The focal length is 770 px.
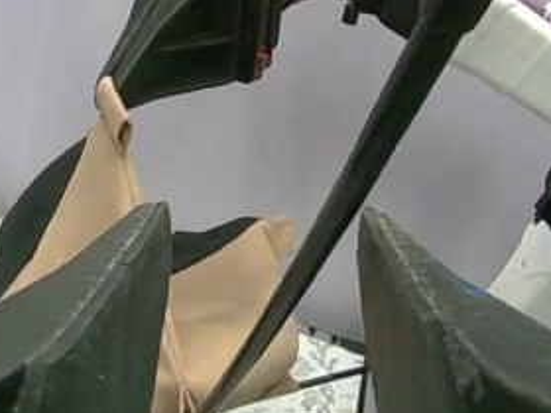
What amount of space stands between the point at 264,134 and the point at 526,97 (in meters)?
0.45

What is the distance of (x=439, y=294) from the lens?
10.0cm

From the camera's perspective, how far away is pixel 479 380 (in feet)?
0.24

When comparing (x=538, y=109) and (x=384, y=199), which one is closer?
(x=538, y=109)

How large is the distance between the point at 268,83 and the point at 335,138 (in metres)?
0.10

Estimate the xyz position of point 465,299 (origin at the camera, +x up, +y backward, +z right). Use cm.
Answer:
(-1.1, -9.8, 2.4)

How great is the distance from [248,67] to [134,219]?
28.3 centimetres

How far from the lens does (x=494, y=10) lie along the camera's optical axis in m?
0.47

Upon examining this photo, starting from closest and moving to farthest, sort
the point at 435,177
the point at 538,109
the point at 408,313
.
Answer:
the point at 408,313 < the point at 538,109 < the point at 435,177

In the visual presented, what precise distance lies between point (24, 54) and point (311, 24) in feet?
1.22

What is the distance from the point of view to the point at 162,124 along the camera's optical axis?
3.080 ft

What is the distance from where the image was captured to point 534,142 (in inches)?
33.46

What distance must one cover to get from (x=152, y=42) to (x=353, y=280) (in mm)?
662

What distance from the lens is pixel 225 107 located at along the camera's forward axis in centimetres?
91.0

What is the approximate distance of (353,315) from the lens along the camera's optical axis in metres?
1.01

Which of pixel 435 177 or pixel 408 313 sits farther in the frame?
pixel 435 177

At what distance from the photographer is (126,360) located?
10.0 cm

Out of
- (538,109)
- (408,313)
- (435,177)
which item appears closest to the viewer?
(408,313)

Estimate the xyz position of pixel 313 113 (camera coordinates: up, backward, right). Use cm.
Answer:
(11.0, -89.5, 4.5)

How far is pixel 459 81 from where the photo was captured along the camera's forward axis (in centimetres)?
83.3

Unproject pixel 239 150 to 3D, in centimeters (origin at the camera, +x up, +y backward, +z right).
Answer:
(6.9, -93.6, -4.4)

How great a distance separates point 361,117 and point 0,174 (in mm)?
492
